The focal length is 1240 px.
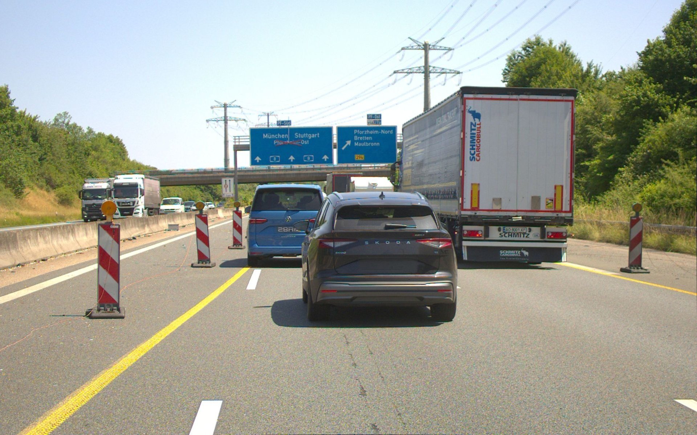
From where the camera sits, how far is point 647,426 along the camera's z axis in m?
8.52

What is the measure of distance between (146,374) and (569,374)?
12.1 feet

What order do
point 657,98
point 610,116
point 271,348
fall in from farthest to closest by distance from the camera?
point 610,116 > point 657,98 > point 271,348

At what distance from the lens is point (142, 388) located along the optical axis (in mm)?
9931

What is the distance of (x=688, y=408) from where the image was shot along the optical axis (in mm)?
9127

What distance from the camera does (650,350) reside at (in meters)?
12.7

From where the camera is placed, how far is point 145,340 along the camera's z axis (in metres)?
13.4

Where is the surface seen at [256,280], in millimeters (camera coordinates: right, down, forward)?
(-1695, 1256, 23507)

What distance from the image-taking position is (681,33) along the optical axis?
64403 mm

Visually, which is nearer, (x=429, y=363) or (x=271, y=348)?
(x=429, y=363)

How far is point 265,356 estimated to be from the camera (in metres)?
12.0

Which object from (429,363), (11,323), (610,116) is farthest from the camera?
(610,116)

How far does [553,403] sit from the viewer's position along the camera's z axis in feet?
30.8

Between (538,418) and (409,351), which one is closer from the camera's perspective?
(538,418)

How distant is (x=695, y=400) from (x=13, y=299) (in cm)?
1205

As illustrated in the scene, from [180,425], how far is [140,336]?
5557 mm

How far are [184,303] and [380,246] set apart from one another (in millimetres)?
4926

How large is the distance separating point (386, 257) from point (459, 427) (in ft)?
19.6

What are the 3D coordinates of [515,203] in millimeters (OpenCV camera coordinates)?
(3669, -218, 26978)

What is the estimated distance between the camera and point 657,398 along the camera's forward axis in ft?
31.9

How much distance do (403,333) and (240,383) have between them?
4121 millimetres

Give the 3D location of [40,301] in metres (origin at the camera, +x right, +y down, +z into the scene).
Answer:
(-4.52, 1.30, 18.37)

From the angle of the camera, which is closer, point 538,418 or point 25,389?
point 538,418
